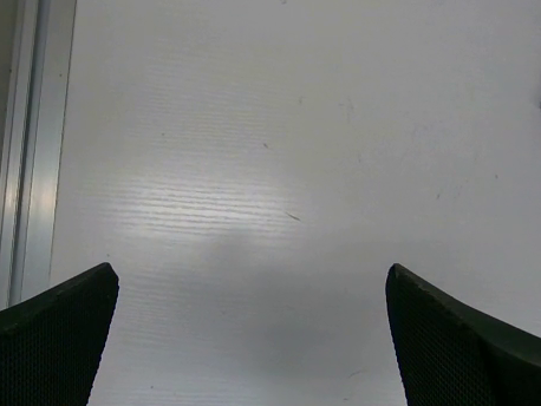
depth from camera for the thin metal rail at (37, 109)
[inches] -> around 13.6 inches
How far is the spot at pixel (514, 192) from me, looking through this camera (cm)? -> around 36.7 centimetres
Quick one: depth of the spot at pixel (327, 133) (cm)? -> around 35.7 centimetres
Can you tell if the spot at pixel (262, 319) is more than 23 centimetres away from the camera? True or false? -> true
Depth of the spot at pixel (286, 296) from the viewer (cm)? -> around 34.5 centimetres
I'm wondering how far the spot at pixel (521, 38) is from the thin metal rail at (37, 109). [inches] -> around 15.1 inches
